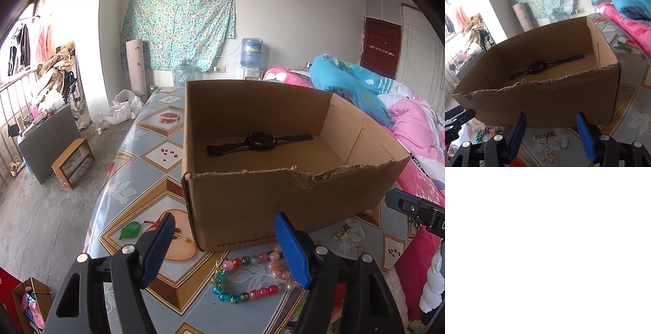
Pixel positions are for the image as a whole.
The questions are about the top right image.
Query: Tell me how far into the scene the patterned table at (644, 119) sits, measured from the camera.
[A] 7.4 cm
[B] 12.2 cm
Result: [B] 12.2 cm
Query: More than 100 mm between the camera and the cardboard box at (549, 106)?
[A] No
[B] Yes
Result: [B] Yes
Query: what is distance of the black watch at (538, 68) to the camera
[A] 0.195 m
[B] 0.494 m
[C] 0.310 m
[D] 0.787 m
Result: [C] 0.310 m
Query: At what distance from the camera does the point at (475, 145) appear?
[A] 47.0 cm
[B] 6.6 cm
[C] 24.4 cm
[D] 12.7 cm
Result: [B] 6.6 cm
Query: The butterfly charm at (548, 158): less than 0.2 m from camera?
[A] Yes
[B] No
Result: [A] Yes
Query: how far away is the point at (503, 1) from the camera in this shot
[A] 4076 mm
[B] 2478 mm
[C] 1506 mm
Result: [C] 1506 mm
